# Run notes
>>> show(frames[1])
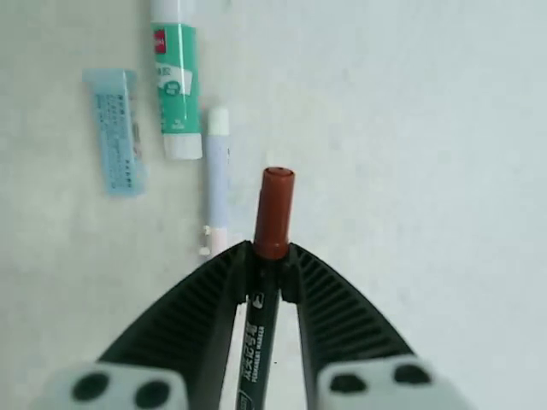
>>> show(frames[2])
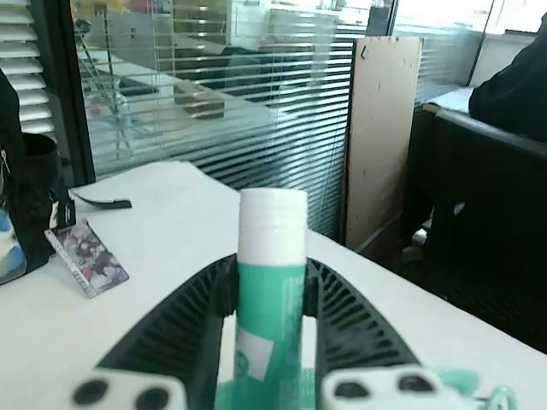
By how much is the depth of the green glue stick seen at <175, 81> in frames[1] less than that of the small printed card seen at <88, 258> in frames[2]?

27.0 centimeters.

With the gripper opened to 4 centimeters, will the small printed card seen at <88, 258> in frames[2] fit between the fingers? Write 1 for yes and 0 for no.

0

